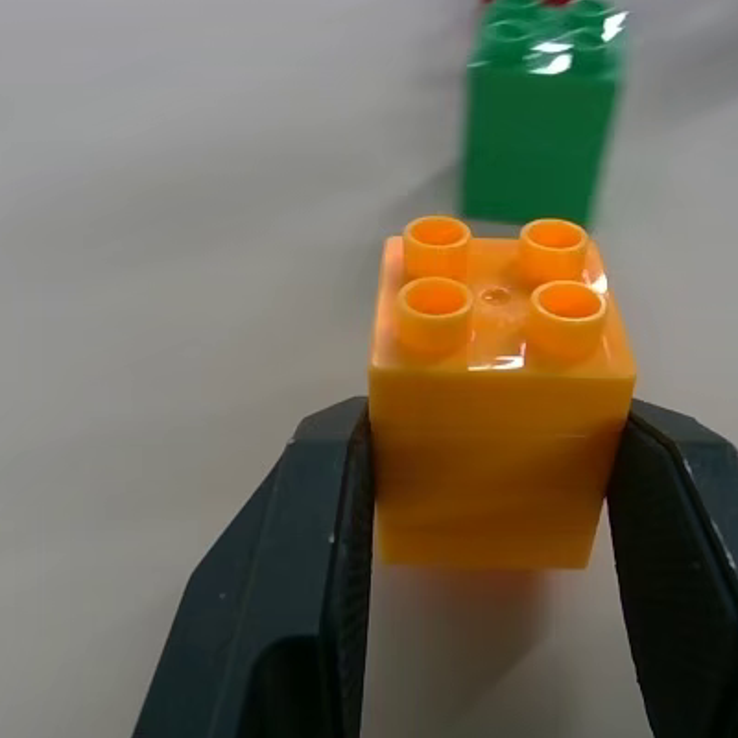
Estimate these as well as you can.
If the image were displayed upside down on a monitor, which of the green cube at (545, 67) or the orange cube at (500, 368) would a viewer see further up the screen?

the orange cube

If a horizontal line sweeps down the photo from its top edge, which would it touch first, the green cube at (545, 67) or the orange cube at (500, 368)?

the green cube

